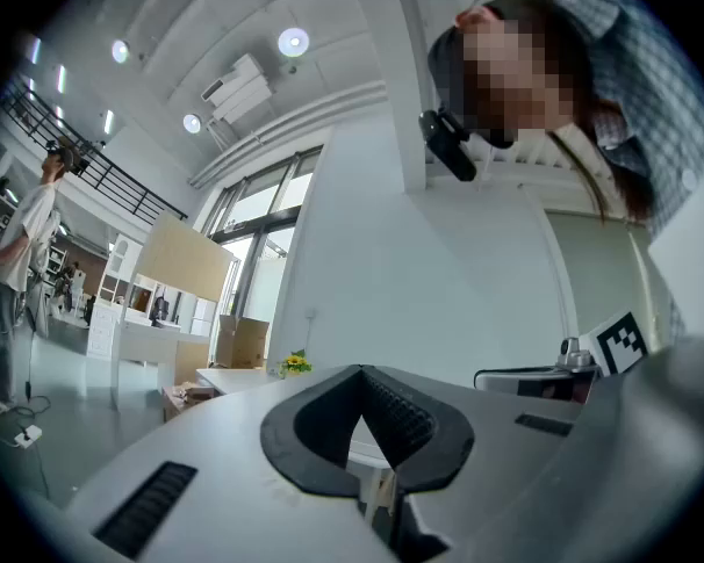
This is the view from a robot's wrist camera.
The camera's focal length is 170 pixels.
As for pixel (368, 152) and pixel (352, 324), the farther away is pixel (368, 152).
The distance separating pixel (352, 324) and pixel (354, 280) is roughly 0.3 m.
The z-distance from the camera to pixel (350, 247) is 1.5 m.
